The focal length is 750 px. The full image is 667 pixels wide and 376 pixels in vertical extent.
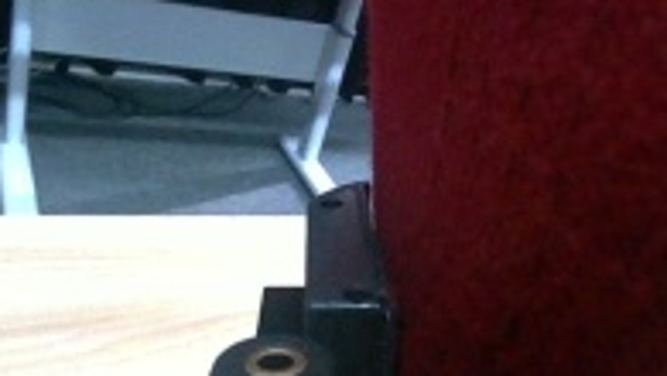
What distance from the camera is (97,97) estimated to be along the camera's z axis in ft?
6.54

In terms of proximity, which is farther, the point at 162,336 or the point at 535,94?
the point at 162,336

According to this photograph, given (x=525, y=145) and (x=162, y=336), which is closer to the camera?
(x=525, y=145)

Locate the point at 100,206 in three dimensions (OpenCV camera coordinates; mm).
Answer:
(-483, 40, 1534)

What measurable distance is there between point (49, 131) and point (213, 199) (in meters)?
0.44

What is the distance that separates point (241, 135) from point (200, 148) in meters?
0.17

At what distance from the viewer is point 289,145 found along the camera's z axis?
200.9 cm

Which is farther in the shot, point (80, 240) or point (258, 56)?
point (258, 56)

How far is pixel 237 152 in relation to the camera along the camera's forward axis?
6.370 ft

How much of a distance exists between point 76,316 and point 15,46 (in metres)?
1.28

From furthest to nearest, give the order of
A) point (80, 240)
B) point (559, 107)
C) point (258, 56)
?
1. point (258, 56)
2. point (80, 240)
3. point (559, 107)

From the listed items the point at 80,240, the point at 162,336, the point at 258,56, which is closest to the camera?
the point at 162,336

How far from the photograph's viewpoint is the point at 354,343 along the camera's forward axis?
0.08m

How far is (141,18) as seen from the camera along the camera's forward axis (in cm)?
162.6

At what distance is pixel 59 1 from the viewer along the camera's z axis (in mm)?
1543

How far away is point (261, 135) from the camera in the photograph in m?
2.07

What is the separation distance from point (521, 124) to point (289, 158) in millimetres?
1921

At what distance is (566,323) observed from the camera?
0.06 m

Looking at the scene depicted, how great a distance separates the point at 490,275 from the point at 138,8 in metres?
1.65

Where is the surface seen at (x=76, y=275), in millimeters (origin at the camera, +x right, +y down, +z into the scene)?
(-146, 50, 420)

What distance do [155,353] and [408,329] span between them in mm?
323

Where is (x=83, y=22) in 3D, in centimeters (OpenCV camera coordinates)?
(-53.1, -35.1, 158.6)

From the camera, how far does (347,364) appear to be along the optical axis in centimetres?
8.4
